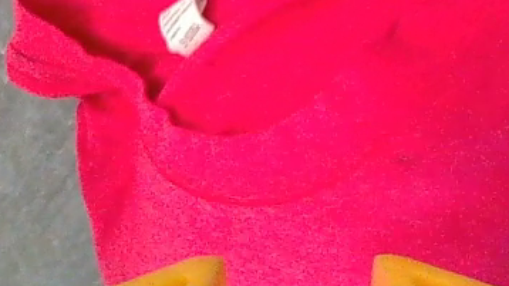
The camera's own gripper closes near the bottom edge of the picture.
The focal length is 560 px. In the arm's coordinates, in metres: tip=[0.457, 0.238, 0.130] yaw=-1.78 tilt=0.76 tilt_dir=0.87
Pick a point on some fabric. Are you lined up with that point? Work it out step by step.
Fabric: at (495, 106)
Where the gripper would land if lowered straight down: (477, 174)
Gap right in the image: about 0.003 m
Gap up in the image: about 0.019 m
Image right, in the arm's axes = (cos(yaw), sin(yaw)) = (cos(-1.78), sin(-1.78)) = (-0.208, -0.978)
Image up, in the arm's axes = (-sin(yaw), cos(yaw)) = (0.978, -0.208)
Move = gap right * image right + gap up * image up = 0.003 * (-0.208, -0.978) + 0.019 * (0.978, -0.208) = (0.018, -0.007) m
New position = tip + move = (0.457, 0.238) + (0.018, -0.007) = (0.475, 0.231) m
Distance to move = sqrt(0.018^2 + (-0.007)^2) = 0.019 m
Lined up (within 0.02 m)? 0.019 < 0.02, so yes
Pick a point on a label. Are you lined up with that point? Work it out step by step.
Label: at (185, 27)
Where the gripper would land if lowered straight down: (477, 174)
Gap right in the image: about -0.099 m
Gap up in the image: about 0.038 m
Image right, in the arm's axes = (cos(yaw), sin(yaw)) = (cos(-1.78), sin(-1.78)) = (-0.208, -0.978)
Image up, in the arm's axes = (-sin(yaw), cos(yaw)) = (0.978, -0.208)
Move = gap right * image right + gap up * image up = -0.099 * (-0.208, -0.978) + 0.038 * (0.978, -0.208) = (0.058, 0.089) m
New position = tip + move = (0.457, 0.238) + (0.058, 0.089) = (0.515, 0.327) m
Distance to move = sqrt(0.058^2 + 0.089^2) = 0.106 m
Lined up (within 0.02 m)? 0.106 >= 0.02, so no
